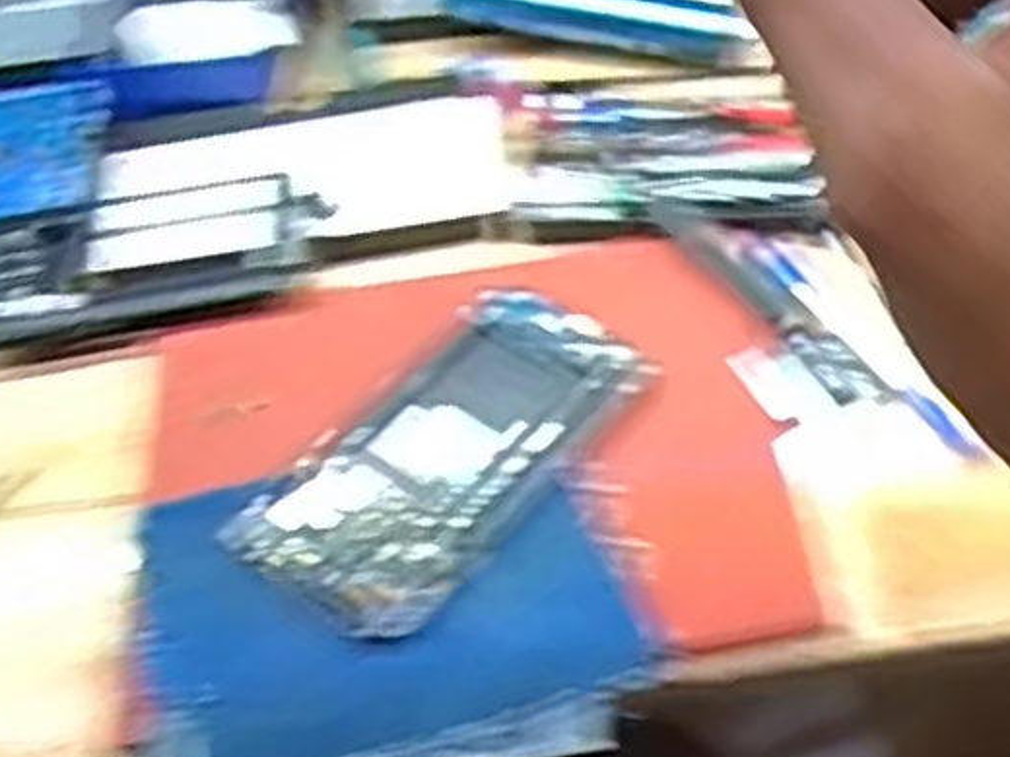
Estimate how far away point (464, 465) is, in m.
0.493
